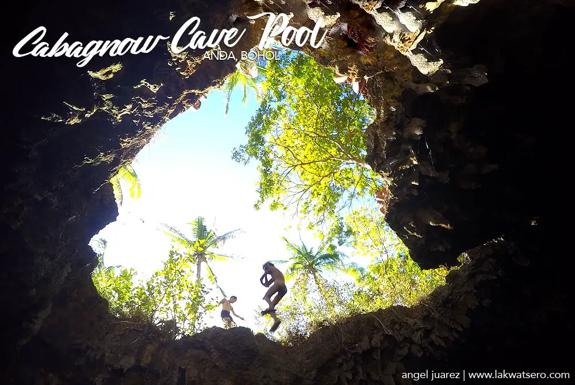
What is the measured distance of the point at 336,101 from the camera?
10.1m

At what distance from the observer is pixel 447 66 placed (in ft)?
15.0

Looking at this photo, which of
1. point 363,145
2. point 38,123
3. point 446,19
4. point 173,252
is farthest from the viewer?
point 363,145

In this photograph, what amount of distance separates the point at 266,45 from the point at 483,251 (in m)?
6.76

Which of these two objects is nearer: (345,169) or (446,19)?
(446,19)

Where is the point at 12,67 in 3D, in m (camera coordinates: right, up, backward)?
(-3.51, 1.60, -3.86)

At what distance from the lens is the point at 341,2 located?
4.64 metres

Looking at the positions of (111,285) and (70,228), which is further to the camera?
(111,285)

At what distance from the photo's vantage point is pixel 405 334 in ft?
18.3

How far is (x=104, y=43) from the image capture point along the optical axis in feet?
14.1

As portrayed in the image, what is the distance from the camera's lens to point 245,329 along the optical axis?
6.26 meters

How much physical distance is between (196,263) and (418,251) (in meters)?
13.2

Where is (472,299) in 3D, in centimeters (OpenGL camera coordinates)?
(333, -191, -543)

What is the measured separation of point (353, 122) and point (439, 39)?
518cm

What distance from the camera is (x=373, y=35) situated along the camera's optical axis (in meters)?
5.11

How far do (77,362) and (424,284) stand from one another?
27.3ft

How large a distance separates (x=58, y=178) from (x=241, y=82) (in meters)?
11.2

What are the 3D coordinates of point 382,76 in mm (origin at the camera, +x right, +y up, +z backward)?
(1796, 2200, -5746)

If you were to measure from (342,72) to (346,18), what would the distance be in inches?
53.7

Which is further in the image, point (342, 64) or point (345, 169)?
point (345, 169)

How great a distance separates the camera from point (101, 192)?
5699mm

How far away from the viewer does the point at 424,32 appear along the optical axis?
3.78 m

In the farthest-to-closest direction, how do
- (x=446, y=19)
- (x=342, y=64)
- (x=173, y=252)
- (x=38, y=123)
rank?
(x=173, y=252)
(x=342, y=64)
(x=446, y=19)
(x=38, y=123)
